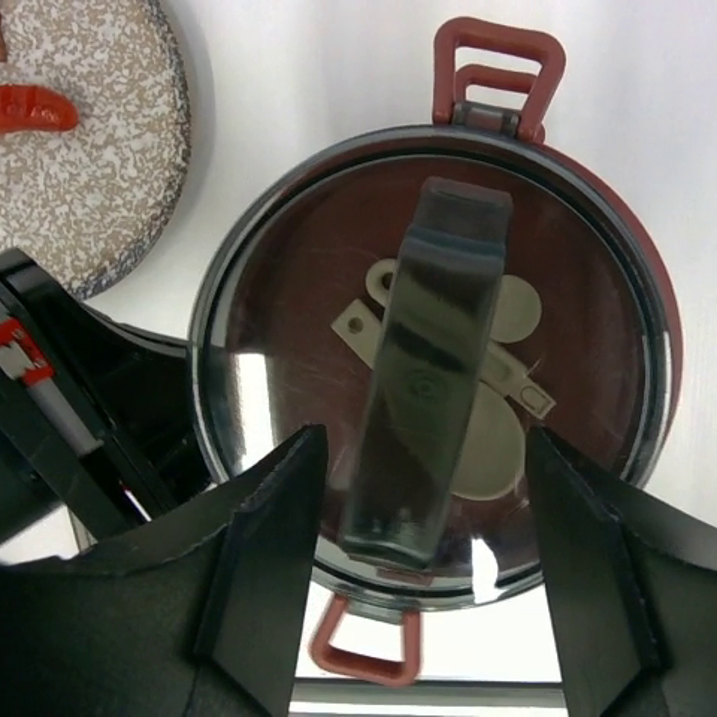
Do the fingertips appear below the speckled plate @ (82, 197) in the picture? Yes.
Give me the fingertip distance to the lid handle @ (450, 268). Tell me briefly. Approximately 44 mm.
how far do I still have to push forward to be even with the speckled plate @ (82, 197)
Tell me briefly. Roughly 275 mm.
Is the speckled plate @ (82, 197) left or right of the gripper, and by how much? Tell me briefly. Best guess: 245 mm to the left.
